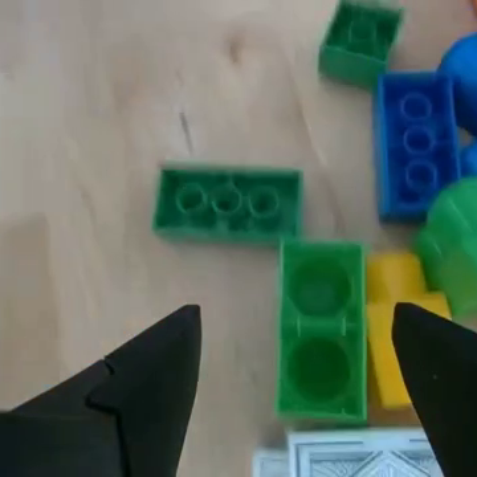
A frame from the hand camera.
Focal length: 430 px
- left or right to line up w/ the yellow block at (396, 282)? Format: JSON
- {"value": "right"}
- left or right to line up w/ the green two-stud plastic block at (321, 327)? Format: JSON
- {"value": "right"}
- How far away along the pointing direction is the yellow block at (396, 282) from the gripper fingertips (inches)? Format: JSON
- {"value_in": 2.0}
